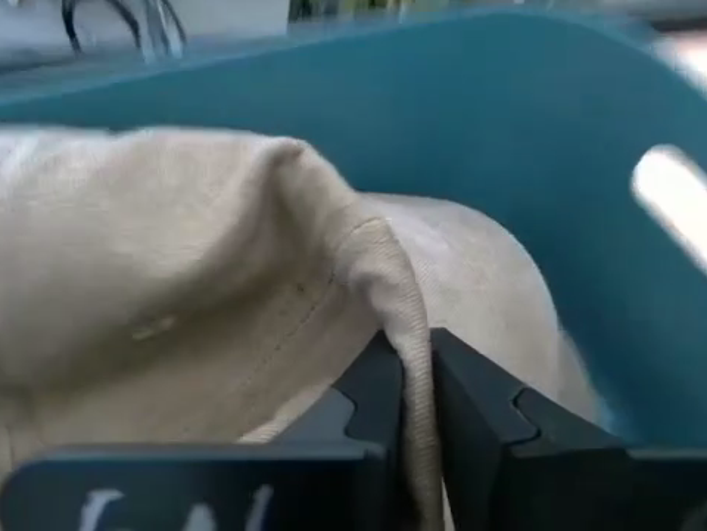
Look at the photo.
Question: Compared with the tan hat at [118, 354], is the surface at [488, 376] closer to the camera? Answer yes or no.
Answer: yes

Question: Judging from the image, how far is the surface at [482, 90] from the tan hat at [118, 354] (centimetres)? Digits only.
Answer: 16.1

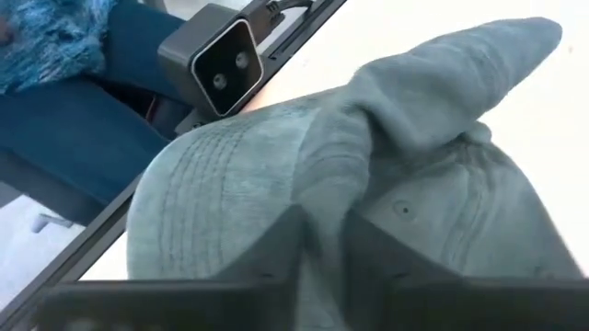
Question: Compared with the surface at [398, 43], is the surface at [433, 120] closer to the camera? Answer yes or no.
Answer: yes

Question: Judging from the image, how far is the crown at [336, 170] from the surface at [177, 223] (centimetres)? Digits only.
Answer: 6.5

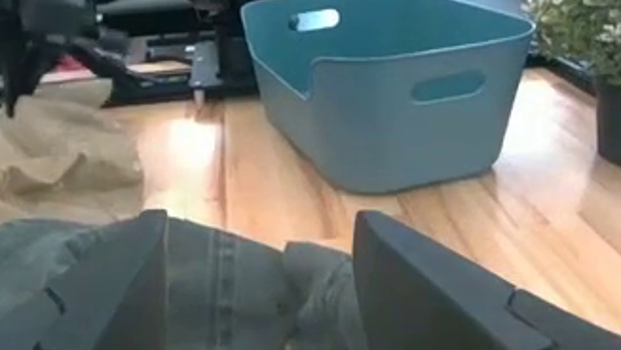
Question: Compared with the surface at [585, 134], is the beige hat at [35, 174] closer to the camera? Answer yes or no.
Answer: yes

Question: Judging from the image, how far is the surface at [555, 185] from the beige hat at [35, 174] (centimetres)? Digits only.
Answer: 40.5

